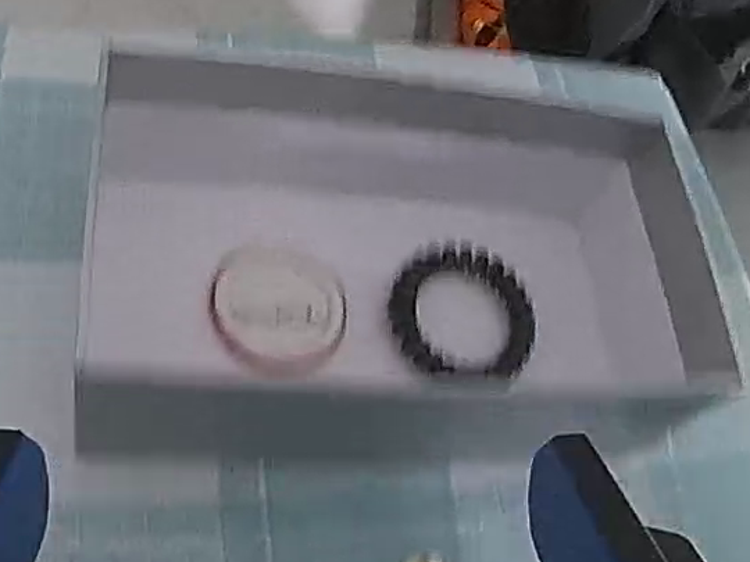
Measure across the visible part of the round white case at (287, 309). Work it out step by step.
Real span ≈ 4.3 cm
Edge pixels: (209, 303), (346, 315)
Span in pixels = √((346 - 209)² + (315 - 303)²) = 138 px
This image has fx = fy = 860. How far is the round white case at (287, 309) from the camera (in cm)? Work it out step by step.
Depth = focal length · real span / span in pixels = 860 · 4.3 / 138 = 26.8 cm
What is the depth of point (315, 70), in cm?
24.1
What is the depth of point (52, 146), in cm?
27.8
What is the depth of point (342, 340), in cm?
26.3
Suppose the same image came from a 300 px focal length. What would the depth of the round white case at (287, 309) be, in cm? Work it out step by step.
Depth = focal length · real span / span in pixels = 300 · 4.3 / 138 = 9.3 cm
